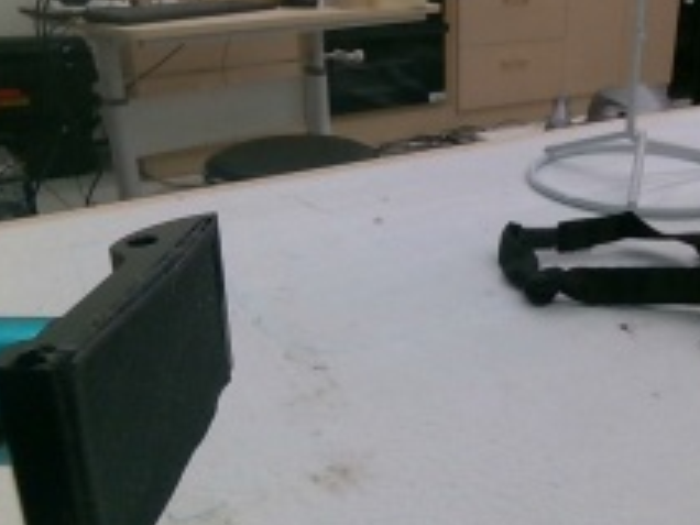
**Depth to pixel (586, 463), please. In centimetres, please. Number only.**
19.7

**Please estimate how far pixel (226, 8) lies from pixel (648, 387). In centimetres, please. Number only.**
150.7

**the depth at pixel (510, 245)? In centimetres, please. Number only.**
31.1

